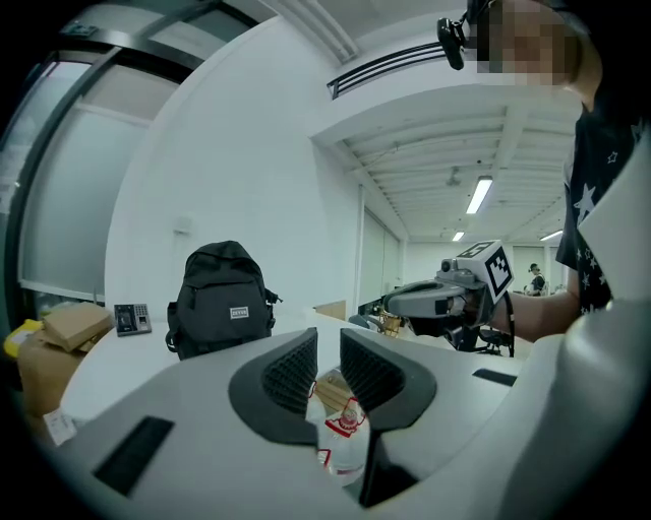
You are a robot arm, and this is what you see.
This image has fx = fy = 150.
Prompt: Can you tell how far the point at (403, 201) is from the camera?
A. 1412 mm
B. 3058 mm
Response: B. 3058 mm

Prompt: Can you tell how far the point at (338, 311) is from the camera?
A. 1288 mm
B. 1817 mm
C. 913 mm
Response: B. 1817 mm

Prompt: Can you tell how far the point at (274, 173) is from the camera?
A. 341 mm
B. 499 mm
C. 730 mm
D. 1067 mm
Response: D. 1067 mm

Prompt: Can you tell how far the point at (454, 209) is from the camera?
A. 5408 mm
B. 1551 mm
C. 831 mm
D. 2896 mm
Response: D. 2896 mm

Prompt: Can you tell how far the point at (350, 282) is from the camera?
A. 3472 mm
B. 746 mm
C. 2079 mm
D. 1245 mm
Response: C. 2079 mm

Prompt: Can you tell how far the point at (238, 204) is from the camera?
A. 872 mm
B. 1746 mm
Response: A. 872 mm

